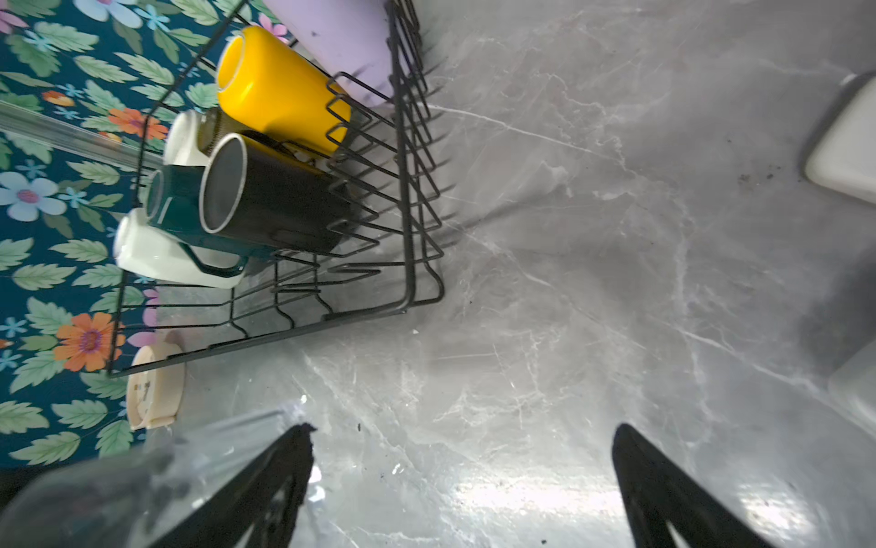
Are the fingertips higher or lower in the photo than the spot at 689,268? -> Lower.
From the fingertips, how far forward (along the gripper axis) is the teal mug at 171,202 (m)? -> 0.214 metres.
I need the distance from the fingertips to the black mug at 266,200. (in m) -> 0.235 metres.
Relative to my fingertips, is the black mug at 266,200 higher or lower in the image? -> Higher.
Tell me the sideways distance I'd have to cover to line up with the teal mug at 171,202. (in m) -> Left: 0.258 metres.
